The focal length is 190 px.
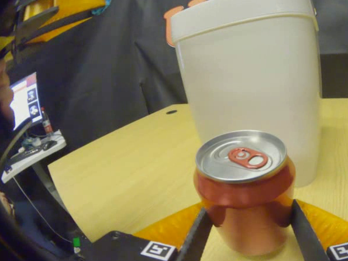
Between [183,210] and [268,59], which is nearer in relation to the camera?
[183,210]

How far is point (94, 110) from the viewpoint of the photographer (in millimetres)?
1151

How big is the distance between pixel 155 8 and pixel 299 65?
3.859ft

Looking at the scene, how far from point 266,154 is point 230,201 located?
36 mm

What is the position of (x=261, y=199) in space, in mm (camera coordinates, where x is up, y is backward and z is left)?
(-41, -82, -41)

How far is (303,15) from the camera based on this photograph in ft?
0.406

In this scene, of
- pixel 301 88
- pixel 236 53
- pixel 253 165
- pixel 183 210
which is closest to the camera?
pixel 253 165

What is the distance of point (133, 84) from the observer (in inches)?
48.36

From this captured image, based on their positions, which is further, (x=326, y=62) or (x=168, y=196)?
(x=326, y=62)

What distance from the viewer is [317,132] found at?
17.9cm

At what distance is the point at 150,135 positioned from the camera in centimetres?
66.8

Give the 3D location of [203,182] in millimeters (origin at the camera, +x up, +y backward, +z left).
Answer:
(-33, -101, -15)

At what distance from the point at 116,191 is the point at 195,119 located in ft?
0.802

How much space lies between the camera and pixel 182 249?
8.1cm

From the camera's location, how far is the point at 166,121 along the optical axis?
77.3cm

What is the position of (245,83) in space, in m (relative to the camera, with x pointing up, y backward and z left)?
(0.062, -0.197, -0.080)

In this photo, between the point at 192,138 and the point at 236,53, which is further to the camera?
the point at 192,138

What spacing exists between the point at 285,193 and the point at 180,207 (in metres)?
0.205

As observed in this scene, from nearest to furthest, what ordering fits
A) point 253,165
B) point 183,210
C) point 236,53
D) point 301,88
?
point 253,165
point 183,210
point 301,88
point 236,53

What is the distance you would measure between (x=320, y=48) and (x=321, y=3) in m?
0.205

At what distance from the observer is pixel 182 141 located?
513 millimetres

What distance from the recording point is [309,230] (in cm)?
7.2

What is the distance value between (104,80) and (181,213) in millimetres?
1145
